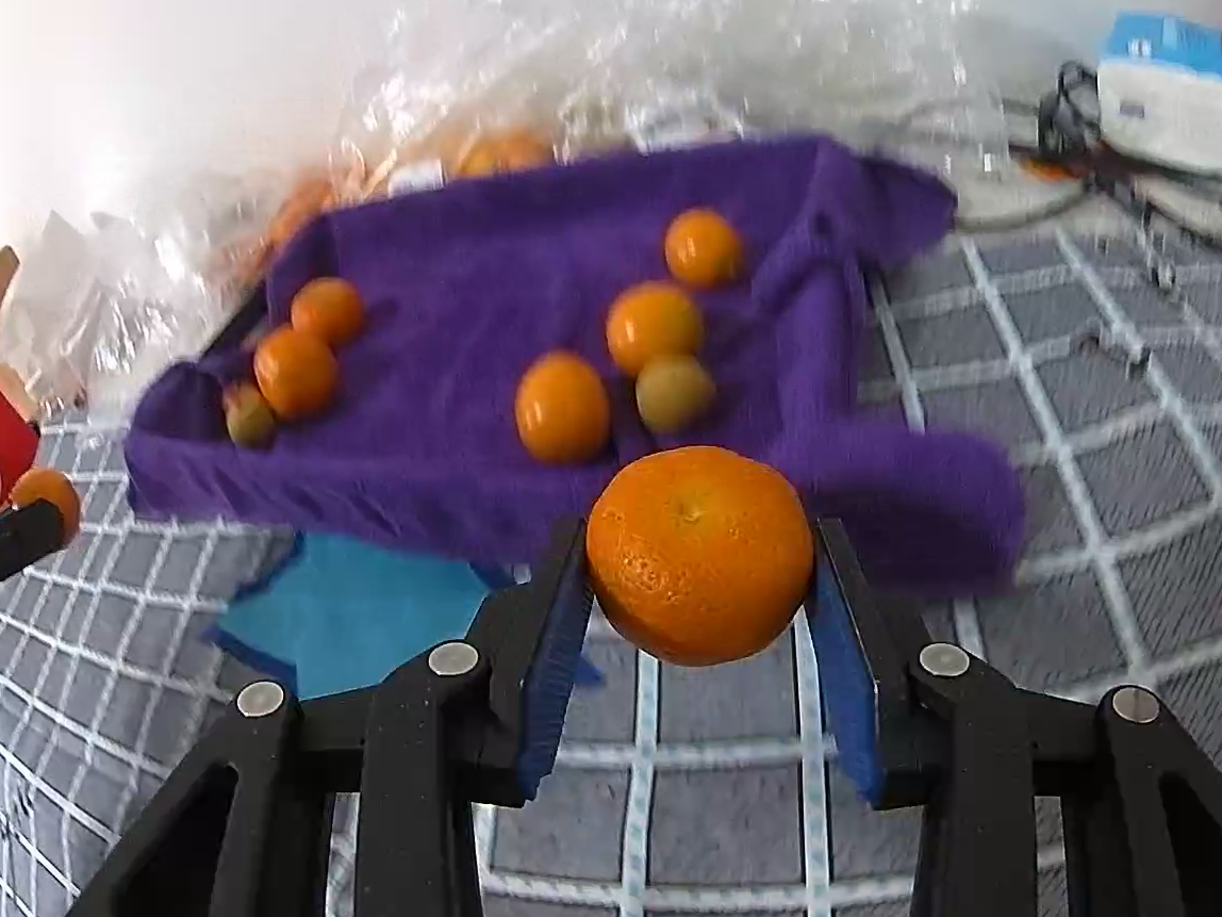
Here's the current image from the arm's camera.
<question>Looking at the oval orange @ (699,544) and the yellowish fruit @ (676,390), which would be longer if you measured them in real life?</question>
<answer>the oval orange</answer>
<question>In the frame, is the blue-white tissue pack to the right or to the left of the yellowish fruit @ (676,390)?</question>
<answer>right</answer>
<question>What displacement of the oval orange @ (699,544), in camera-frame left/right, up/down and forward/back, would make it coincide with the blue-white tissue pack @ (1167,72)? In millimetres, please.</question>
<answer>right 249 mm, then up 185 mm, then forward 157 mm</answer>
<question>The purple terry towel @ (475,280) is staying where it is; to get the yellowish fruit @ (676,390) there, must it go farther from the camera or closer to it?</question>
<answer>farther</answer>
